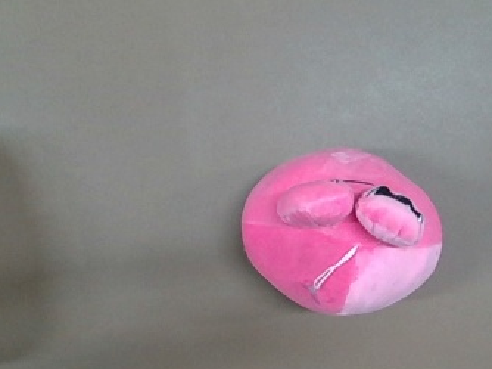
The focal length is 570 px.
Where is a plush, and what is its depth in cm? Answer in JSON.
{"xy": [341, 232], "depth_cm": 46.6}
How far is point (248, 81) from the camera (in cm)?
59.1
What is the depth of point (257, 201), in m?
0.531
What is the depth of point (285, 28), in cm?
58.1
